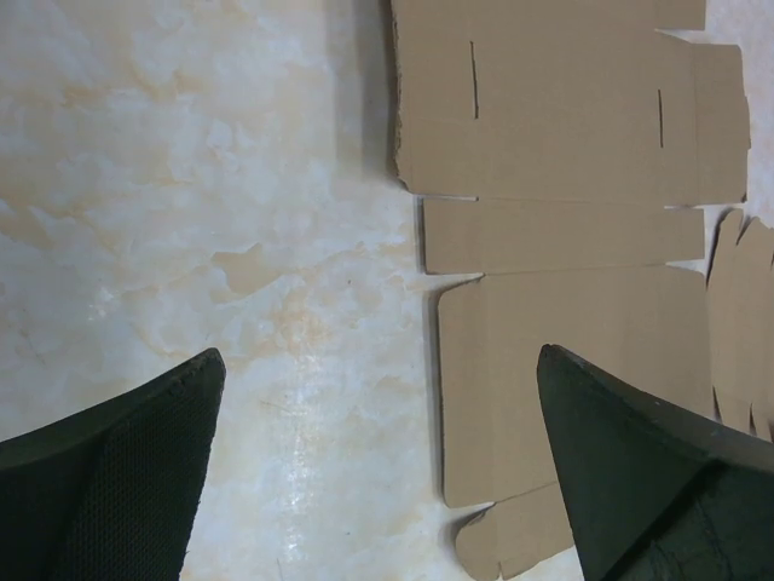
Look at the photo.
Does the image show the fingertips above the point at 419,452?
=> yes
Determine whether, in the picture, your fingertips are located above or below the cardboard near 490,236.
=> below
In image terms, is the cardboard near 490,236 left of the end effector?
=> no
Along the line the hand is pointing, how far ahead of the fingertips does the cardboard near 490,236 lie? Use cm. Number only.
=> 21.6
